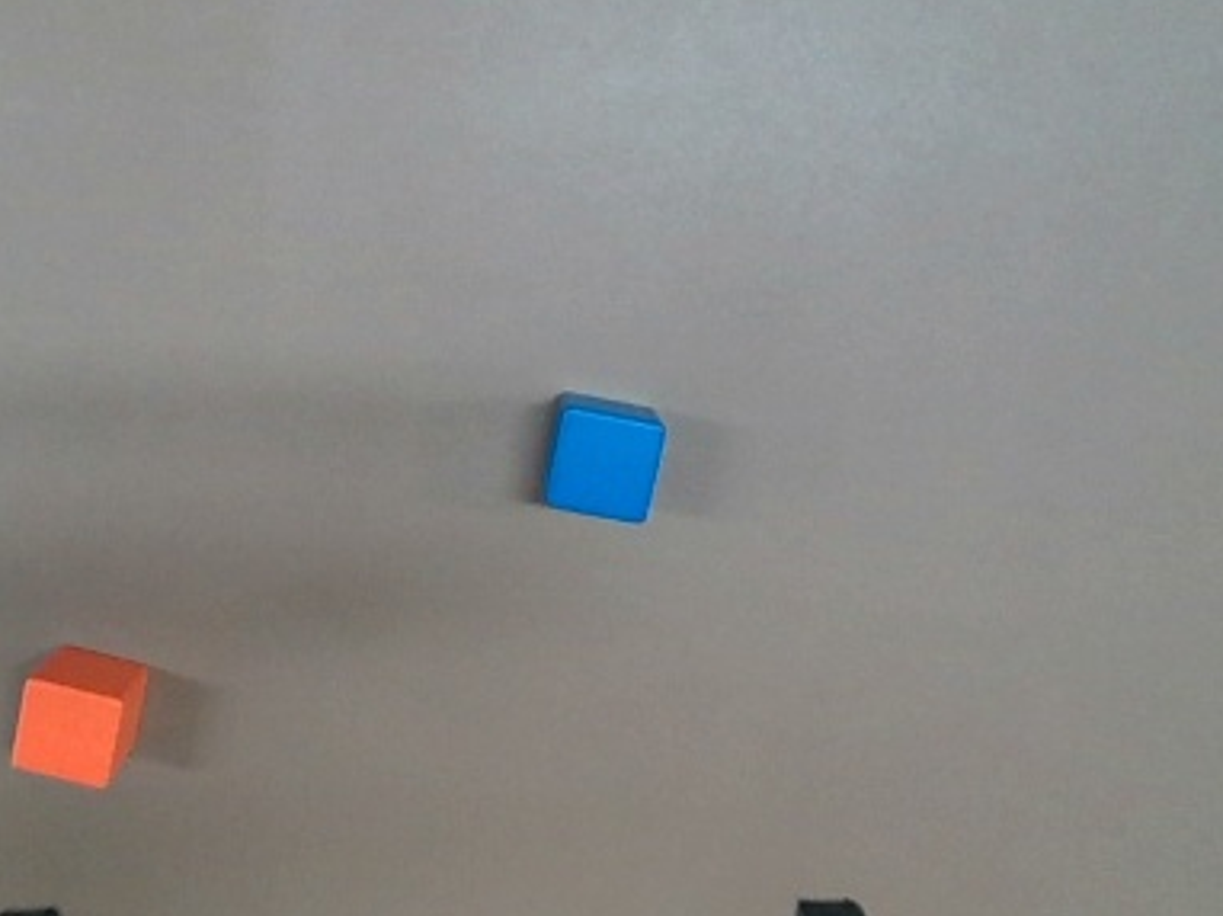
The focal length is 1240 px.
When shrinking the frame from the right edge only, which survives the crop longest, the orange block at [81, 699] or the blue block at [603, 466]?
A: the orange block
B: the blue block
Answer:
A
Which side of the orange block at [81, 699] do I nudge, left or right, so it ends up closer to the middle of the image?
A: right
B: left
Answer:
B
